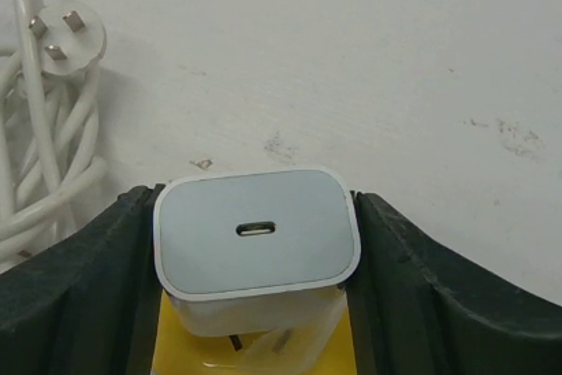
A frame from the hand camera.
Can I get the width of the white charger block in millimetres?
42 mm

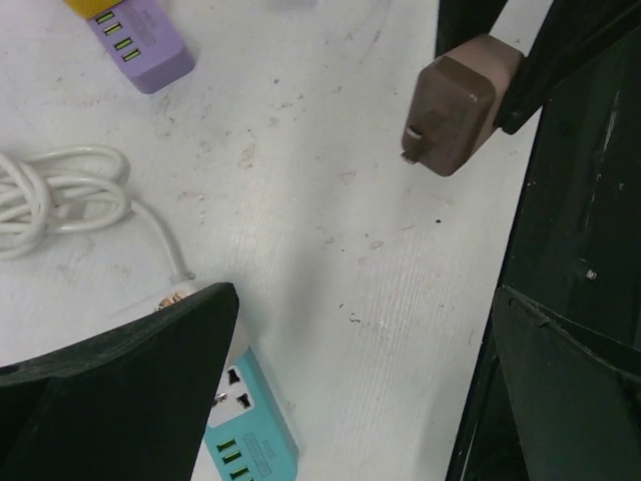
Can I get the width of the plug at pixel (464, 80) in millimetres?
31 mm

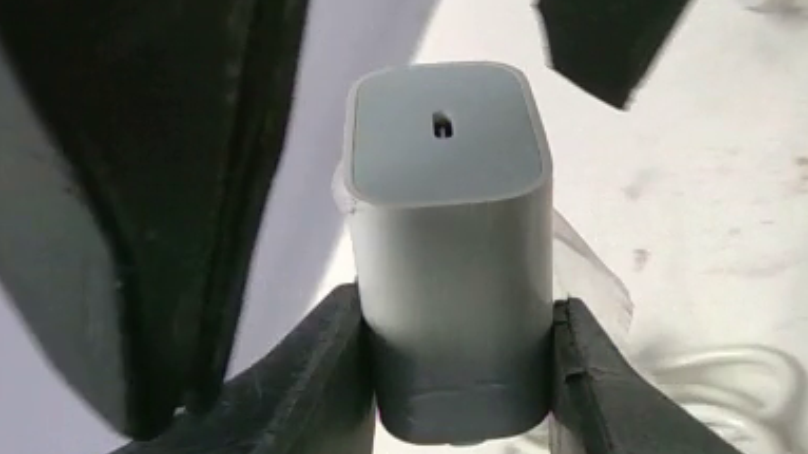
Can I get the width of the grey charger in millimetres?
26 mm

